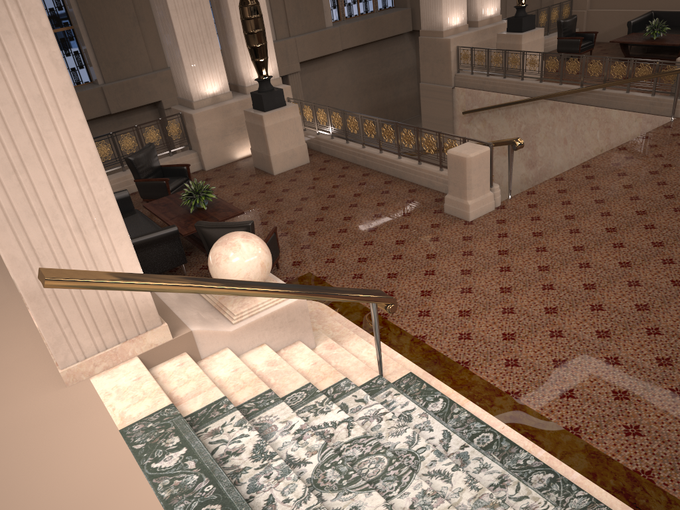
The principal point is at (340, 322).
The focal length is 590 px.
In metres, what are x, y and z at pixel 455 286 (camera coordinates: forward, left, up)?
(5.99, -1.19, 0.36)

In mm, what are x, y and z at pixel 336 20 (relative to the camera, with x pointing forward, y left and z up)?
(18814, 117, 9709)

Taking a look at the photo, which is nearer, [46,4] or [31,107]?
[31,107]

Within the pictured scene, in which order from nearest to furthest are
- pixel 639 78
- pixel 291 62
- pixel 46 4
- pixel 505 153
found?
pixel 639 78
pixel 505 153
pixel 46 4
pixel 291 62

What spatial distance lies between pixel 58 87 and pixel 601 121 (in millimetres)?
9621

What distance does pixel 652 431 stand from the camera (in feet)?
13.4

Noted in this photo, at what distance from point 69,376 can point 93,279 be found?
3.59ft

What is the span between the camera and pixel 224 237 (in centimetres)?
454

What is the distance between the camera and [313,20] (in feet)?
58.0

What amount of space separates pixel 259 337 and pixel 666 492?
9.74 feet

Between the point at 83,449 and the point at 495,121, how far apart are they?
11.2 m

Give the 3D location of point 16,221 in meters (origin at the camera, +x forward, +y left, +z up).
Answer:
(3.27, 1.81, 0.56)

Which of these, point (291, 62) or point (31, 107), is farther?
point (291, 62)

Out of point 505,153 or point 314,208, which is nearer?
point 314,208

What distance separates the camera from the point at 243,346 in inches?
177

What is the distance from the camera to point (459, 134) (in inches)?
519

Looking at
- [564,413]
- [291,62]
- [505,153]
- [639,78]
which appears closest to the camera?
[564,413]

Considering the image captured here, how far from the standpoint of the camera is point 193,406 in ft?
12.1

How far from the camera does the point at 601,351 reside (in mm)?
4847

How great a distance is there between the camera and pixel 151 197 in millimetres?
8875

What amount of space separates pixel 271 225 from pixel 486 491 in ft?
17.8

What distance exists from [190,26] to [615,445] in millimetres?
8925

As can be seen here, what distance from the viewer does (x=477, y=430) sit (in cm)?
411
